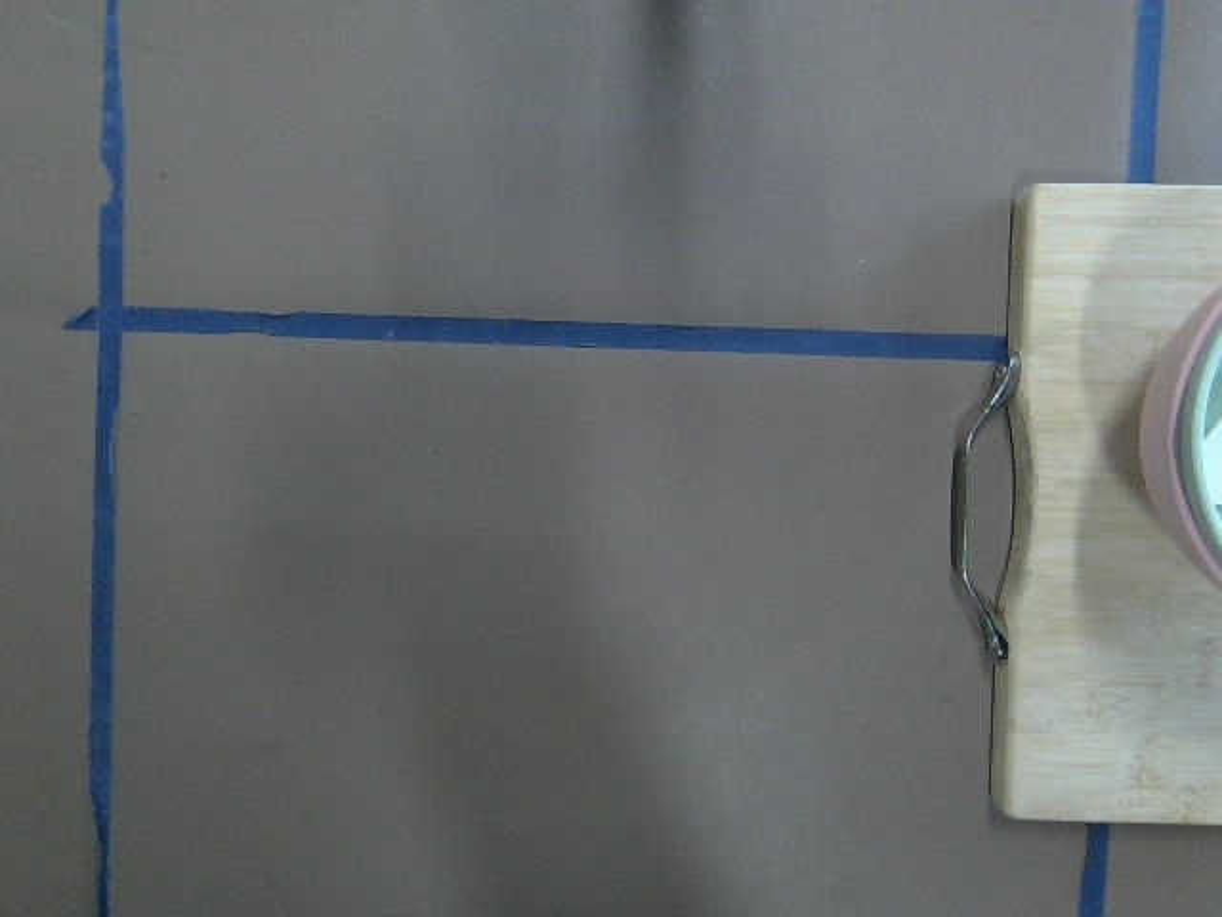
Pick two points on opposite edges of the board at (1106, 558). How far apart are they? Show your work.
Physical size ≈ 23.8 cm
Edges: (1106, 186), (1106, 820)
Size in pixels = 820 - 186 = 634 px
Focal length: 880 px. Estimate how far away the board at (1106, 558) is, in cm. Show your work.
Depth = focal length · physical size / size in pixels = 880 · 23.8 / 634 = 33.0 cm
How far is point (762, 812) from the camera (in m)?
0.353
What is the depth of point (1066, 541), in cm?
33.0
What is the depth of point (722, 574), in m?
0.350
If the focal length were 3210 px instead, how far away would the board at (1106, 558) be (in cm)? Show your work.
Depth = focal length · physical size / size in pixels = 3210 · 23.8 / 634 = 120.5 cm
